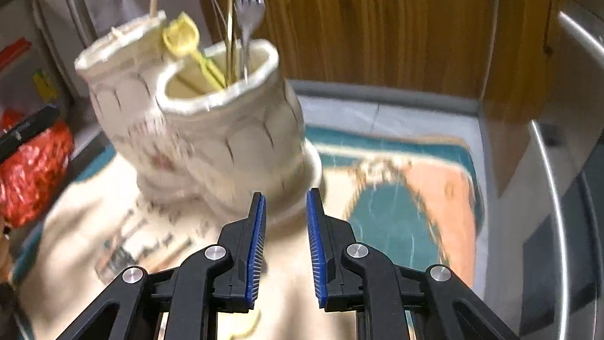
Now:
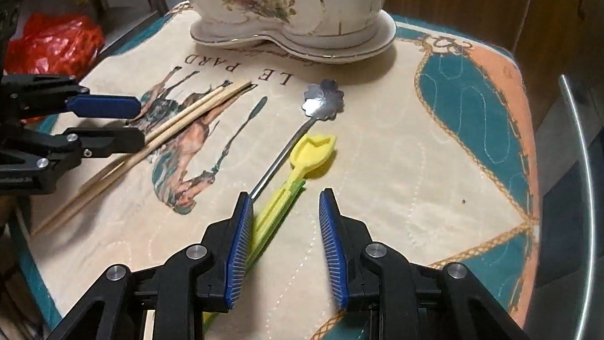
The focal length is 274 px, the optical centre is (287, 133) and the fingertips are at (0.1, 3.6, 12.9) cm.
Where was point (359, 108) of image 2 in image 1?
[288, 261]
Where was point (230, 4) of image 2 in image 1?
[158, 168]
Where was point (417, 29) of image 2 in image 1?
[352, 153]
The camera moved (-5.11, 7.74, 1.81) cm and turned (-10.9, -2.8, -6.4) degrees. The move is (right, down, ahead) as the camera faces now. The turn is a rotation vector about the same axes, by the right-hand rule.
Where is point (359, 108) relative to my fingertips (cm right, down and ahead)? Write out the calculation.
In image 1: (288, 261)
Lens distortion: too large to triangulate
Depth ≈ 17.4 cm
Right of the camera = (x − centre x) × depth / focal length = (359 − 287) × 17.4 / 274 = 4.6 cm
Down from the camera = (y − centre y) × depth / focal length = (108 − 133) × 17.4 / 274 = -1.6 cm
From the fingertips = (right, down, depth) − fingertips = (4.6, -1.6, 17.4) − (0.1, 3.6, 12.9) = (4.5, -5.2, 4.5) cm
If I closed now, would that point be between the fingertips? no
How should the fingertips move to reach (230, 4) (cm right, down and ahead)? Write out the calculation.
In image 1: (158, 168)
Lens distortion: too large to triangulate
Depth ≈ 19.1 cm
Right of the camera ≈ -4.4 cm
Down from the camera ≈ -9.9 cm
From the fingertips = (right, down, depth) − fingertips = (-4.4, -9.9, 19.1) − (0.1, 3.6, 12.9) = (-4.5, -13.5, 6.2) cm
If I closed now, would that point be between the fingertips? no
